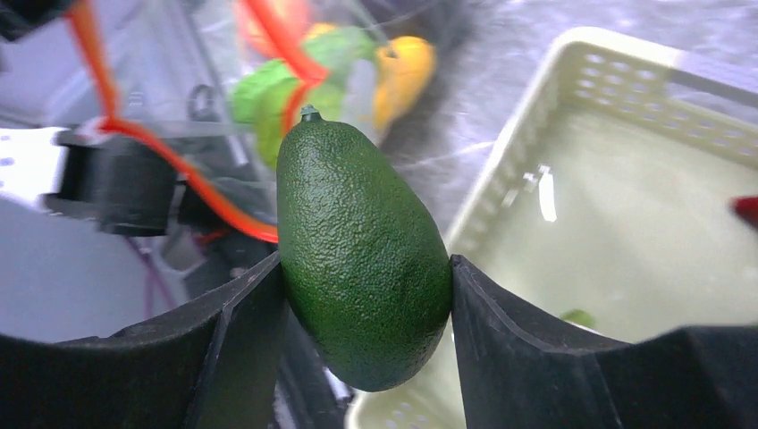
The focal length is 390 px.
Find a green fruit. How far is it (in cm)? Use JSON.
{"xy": [361, 246], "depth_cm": 11.2}
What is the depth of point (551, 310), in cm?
28.8
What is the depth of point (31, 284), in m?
0.504
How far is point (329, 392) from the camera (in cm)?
34.3
